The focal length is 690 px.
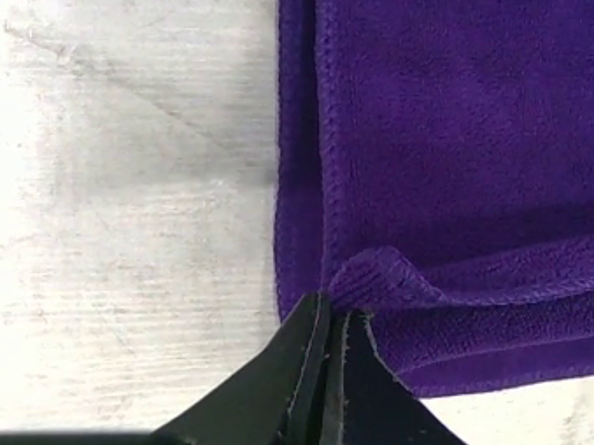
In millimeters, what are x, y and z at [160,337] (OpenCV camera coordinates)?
(-43, 37, 223)

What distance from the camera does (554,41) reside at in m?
0.20

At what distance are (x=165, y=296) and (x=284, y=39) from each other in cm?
8.7

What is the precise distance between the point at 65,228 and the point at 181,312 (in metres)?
0.04

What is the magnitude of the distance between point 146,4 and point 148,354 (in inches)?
4.26

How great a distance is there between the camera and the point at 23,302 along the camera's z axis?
207 millimetres

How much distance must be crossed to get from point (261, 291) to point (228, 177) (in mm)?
41

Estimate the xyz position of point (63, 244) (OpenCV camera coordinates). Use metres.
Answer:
(-0.066, 0.006, 0.203)

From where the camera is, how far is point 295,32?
0.19m

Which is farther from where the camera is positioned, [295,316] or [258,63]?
[258,63]

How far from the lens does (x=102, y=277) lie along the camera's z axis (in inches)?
8.27

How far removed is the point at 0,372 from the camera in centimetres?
21.5

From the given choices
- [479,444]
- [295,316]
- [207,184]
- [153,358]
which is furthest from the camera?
[479,444]

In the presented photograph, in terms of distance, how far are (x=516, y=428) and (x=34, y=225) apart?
206mm

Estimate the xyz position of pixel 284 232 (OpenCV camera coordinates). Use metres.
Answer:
(-0.003, 0.003, 0.211)

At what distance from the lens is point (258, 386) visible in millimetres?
95

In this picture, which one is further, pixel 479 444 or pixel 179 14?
pixel 479 444

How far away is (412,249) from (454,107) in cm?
4.3

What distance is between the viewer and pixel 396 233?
19.8 centimetres

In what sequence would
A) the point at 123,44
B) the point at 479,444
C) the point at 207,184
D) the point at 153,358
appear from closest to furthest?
the point at 123,44
the point at 207,184
the point at 153,358
the point at 479,444

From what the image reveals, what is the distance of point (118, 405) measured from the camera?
230 mm

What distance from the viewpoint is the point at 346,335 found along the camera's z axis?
0.384 feet

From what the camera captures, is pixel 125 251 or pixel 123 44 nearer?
pixel 123 44
